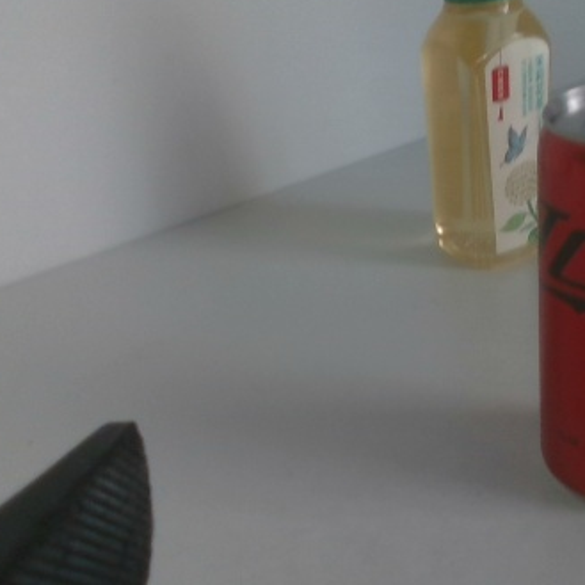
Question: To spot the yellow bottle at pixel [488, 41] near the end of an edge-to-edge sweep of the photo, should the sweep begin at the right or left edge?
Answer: left

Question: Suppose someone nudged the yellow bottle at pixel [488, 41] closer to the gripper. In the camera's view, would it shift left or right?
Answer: left

